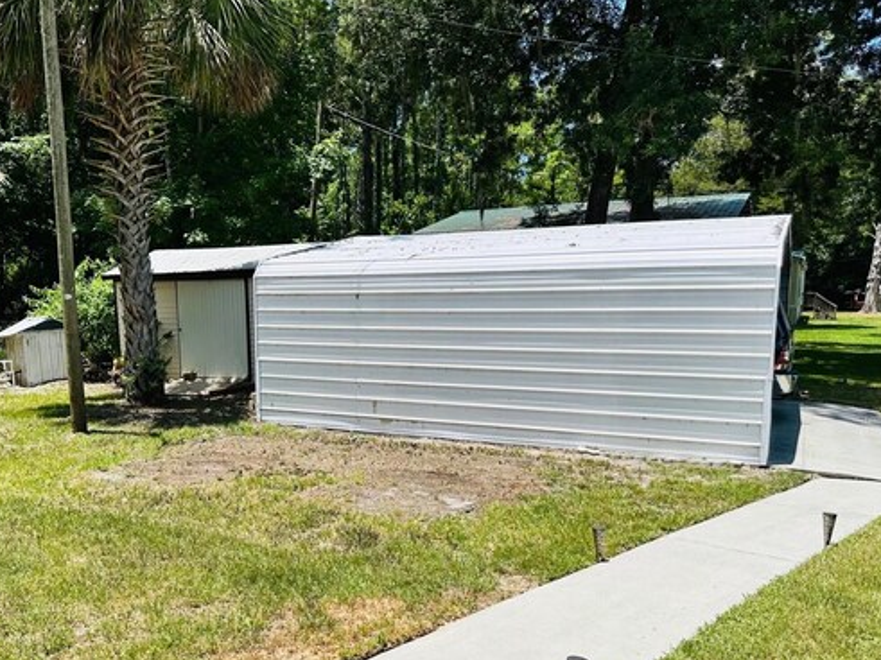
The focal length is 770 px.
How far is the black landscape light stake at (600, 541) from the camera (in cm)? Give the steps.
Endpoints: (597, 524), (601, 562)
Physical span ≈ 26.2 cm
Apparent span = sqrt((601 - 597)^2 + (562 - 524)^2) = 38 px
Distance from the camera = focal length * physical span / apparent span = 770 * 26.2 / 38 = 530.9 cm
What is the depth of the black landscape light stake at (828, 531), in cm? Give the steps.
Endpoints: (828, 512), (828, 547)
Physical span ≈ 24.0 cm
Apparent span = 547 - 512 = 35 px
Distance from the camera = focal length * physical span / apparent span = 770 * 24.0 / 35 = 528.0 cm
